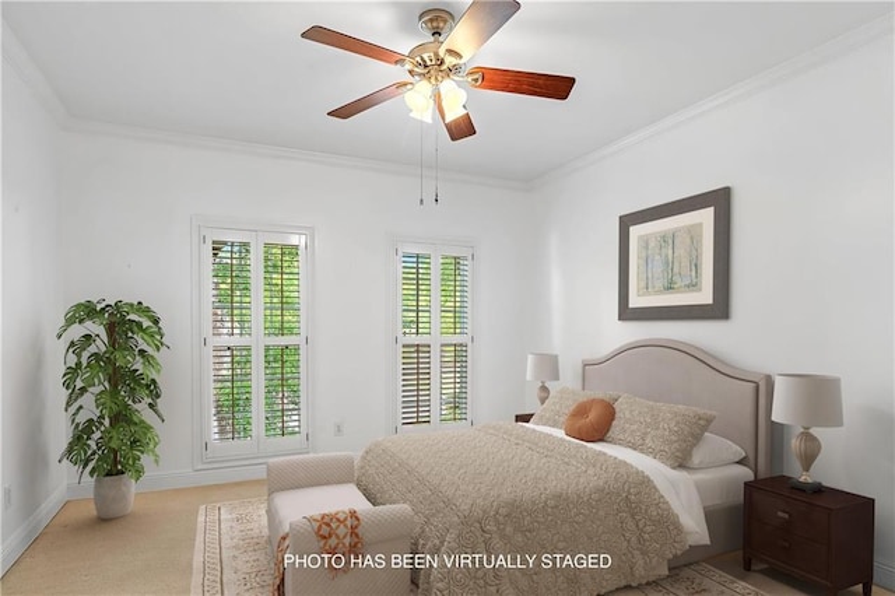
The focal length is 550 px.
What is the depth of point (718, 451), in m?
3.148
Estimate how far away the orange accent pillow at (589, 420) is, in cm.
351.8
